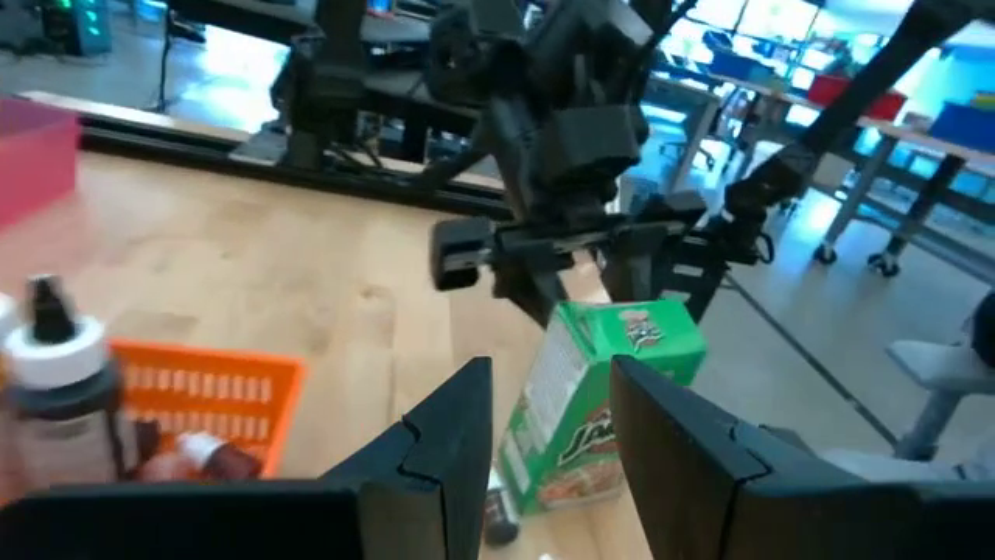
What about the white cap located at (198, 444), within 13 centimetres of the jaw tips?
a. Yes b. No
b
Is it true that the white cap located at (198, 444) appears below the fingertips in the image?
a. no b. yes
b
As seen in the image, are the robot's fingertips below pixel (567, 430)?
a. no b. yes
a
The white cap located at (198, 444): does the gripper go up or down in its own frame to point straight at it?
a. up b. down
b
